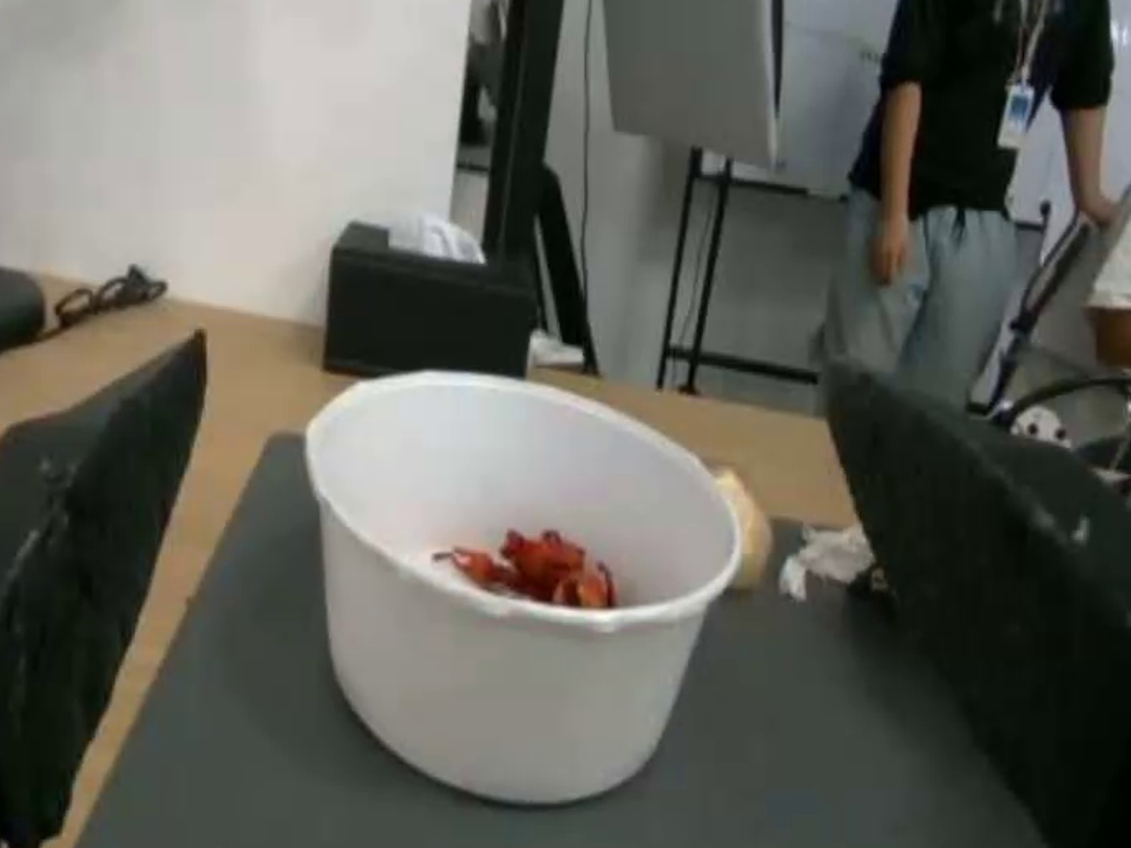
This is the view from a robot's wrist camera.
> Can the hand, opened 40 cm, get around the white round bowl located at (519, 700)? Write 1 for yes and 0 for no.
1
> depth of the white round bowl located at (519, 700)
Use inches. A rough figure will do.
The white round bowl located at (519, 700) sits about 13 in away.
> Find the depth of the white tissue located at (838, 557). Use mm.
I'd estimate 587 mm.
